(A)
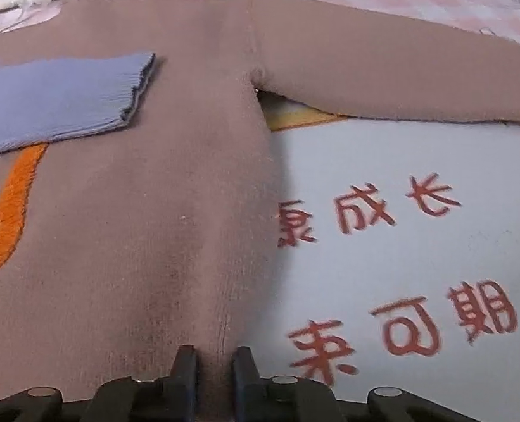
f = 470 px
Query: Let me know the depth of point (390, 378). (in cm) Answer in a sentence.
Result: I'd say 15.8 centimetres.
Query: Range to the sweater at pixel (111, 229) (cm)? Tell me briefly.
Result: Roughly 19.8 centimetres from the viewpoint.
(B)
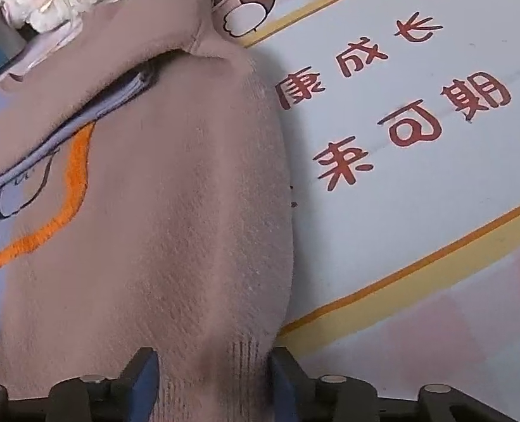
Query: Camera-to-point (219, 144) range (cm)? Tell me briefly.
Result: Approximately 20.3 centimetres.
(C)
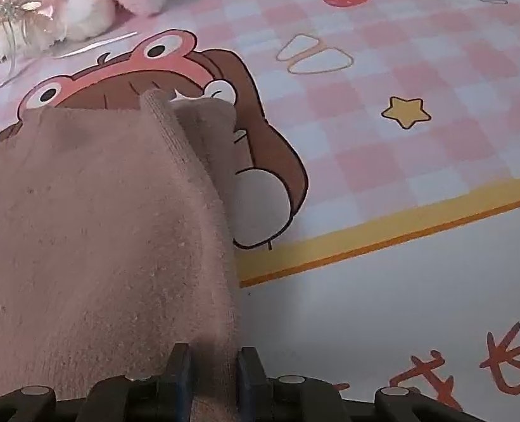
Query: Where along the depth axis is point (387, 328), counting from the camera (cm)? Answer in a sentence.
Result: The camera is 16.8 centimetres from point (387, 328).
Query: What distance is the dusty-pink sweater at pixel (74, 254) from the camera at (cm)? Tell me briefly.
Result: Estimated at 17.5 centimetres.
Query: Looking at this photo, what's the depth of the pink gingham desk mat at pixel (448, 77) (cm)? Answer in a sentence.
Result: The pink gingham desk mat at pixel (448, 77) sits about 24.6 centimetres away.
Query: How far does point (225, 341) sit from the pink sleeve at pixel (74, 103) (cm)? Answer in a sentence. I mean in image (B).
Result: They're about 22.0 centimetres apart.
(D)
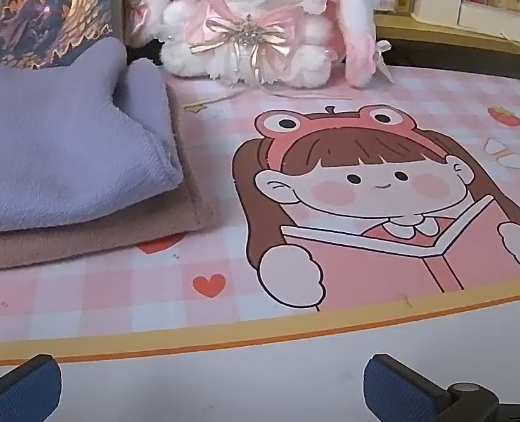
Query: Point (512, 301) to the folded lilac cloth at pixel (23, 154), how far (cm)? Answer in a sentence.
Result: That's roughly 28.2 centimetres.
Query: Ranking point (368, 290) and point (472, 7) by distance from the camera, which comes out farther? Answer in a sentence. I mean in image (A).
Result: The more distant is point (472, 7).
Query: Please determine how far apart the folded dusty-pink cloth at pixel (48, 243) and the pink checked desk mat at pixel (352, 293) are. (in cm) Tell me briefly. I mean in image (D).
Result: Around 15.8 centimetres, point to point.
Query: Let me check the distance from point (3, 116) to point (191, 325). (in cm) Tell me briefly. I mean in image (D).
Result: Approximately 19.0 centimetres.
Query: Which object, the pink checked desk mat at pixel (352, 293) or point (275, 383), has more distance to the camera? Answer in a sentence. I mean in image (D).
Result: The pink checked desk mat at pixel (352, 293) is the more distant one.
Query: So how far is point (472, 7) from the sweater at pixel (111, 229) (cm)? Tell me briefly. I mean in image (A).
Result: roughly 35.3 centimetres
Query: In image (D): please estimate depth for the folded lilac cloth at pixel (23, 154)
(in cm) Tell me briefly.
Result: 23.6 centimetres.
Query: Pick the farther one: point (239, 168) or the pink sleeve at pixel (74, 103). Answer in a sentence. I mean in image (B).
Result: The farther one is the pink sleeve at pixel (74, 103).
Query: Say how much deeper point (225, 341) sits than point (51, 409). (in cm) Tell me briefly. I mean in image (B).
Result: Just about 6.7 centimetres.
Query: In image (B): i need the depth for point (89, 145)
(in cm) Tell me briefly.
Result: Depth: 28.3 centimetres.
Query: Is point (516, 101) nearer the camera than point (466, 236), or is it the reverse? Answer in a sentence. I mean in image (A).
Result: Pretty sure it's point (466, 236).
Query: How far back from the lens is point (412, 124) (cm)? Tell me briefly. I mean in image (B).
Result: 19.8 centimetres, roughly.
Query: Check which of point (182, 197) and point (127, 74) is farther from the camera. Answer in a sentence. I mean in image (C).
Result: The more distant is point (127, 74).
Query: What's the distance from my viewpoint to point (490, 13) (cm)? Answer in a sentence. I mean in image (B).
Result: The depth is 21.6 centimetres.
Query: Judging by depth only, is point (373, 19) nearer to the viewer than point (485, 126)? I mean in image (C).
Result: no
